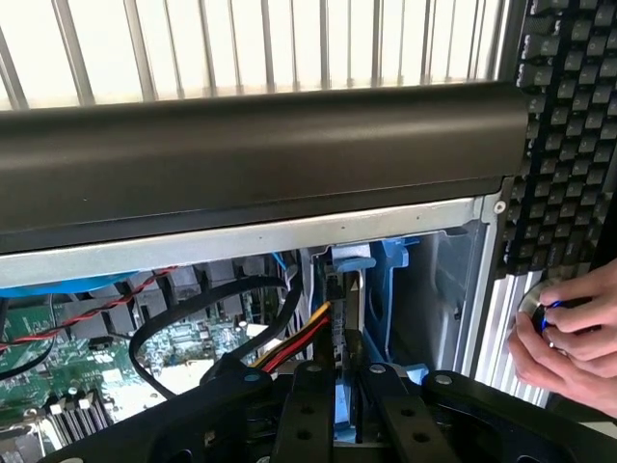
Query: Is pixel (53, 257) farther from the camera than the disk located at (354, 298)? True or false?
Result: False
Query: Find the distance between pixel (216, 236) and the camera. I need it in centimeters. A rough figure will do.
Result: 12 cm
Query: Give the depth of pixel (195, 112) relative to the camera. I need it in centimeters. A rough figure will do.
Result: 11 cm
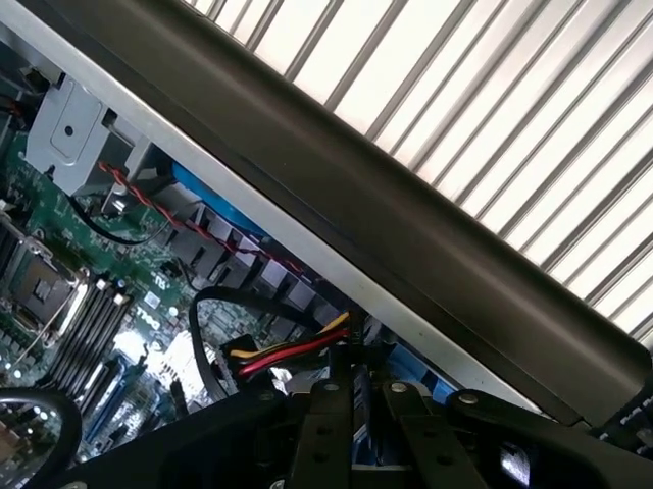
Query: Is pixel (629, 263) farther from the camera than pixel (139, 53)? True or false?
Result: True
Query: Find the distance between pixel (583, 251) and the camera. I need it in centimeters. A rough figure will do.
Result: 29 cm
Query: Give the depth of pixel (400, 176) relative to the camera. I need it in centimeters. A rough figure will do.
Result: 14 cm
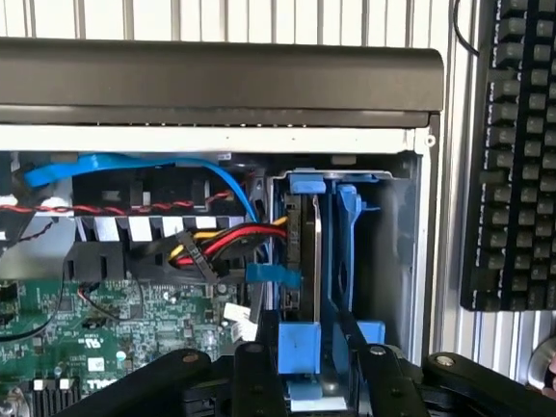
Query: Is the disk located at (308, 261) farther from the camera than the keyboard located at (534, 146)? True or false?
Result: False
Query: Find the distance between pixel (541, 65) and the camera. I need it in centimeters. A rough figure will do.
Result: 31 cm
Query: Give the depth of pixel (356, 4) relative to the camera. I need it in centimeters. A rough figure will do.
Result: 33 cm
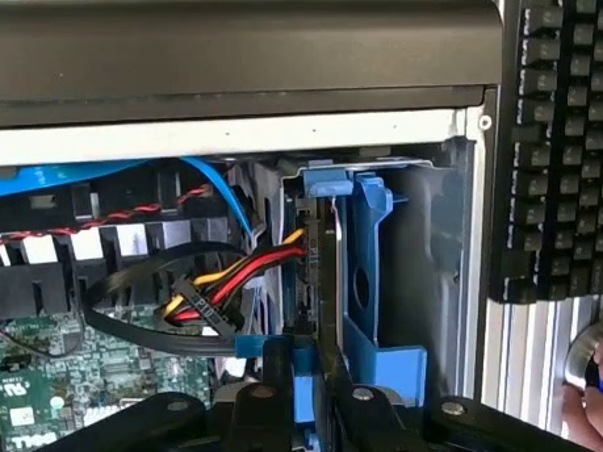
Query: Is pixel (392, 239) farther from the camera than the black keyboard located at (598, 91)? True or false?
Result: False
Query: Find the distance between pixel (501, 350) and the camera. I need it in centimeters. A rough figure will do.
Result: 42 cm
Query: Give the depth of pixel (237, 139) relative to the camera. I need it in centimeters. A rough figure will do.
Result: 16 cm
